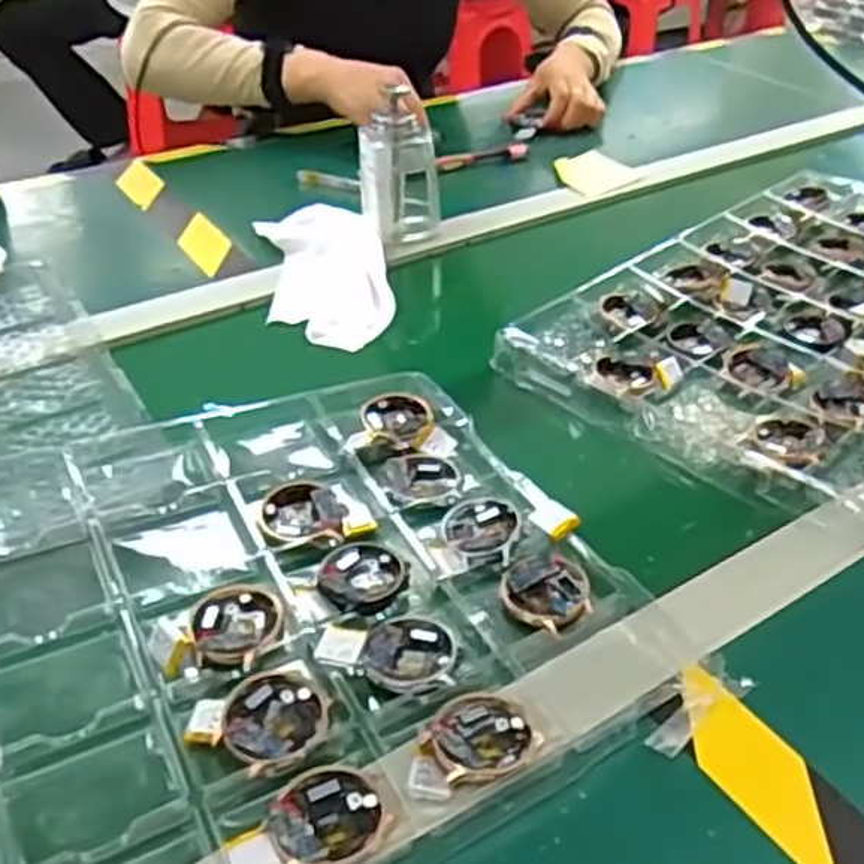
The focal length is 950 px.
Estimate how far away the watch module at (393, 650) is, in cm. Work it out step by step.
Endpoints: (312, 655), (458, 655)
Actual span ~ 6.8 cm
Apparent span = 458 - 312 = 146 px
Depth = focal length * actual span / apparent span = 950 * 6.8 / 146 = 44.2 cm
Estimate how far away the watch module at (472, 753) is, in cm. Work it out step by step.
Endpoints: (406, 790), (539, 737)
Actual span ~ 6.1 cm
Apparent span = sqrt((539 - 406)**2 + (790 - 737)**2) = 143 px
Depth = focal length * actual span / apparent span = 950 * 6.1 / 143 = 40.5 cm
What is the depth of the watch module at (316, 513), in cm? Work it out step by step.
Endpoints: (256, 521), (370, 513)
Actual span ~ 6.3 cm
Apparent span = sqrt((370 - 256)**2 + (521 - 513)**2) = 114 px
Depth = focal length * actual span / apparent span = 950 * 6.3 / 114 = 52.5 cm
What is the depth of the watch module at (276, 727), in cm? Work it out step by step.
Endpoints: (232, 755), (316, 681)
Actual span ~ 4.9 cm
Apparent span = sqrt((316 - 232)**2 + (755 - 681)**2) = 112 px
Depth = focal length * actual span / apparent span = 950 * 4.9 / 112 = 41.6 cm
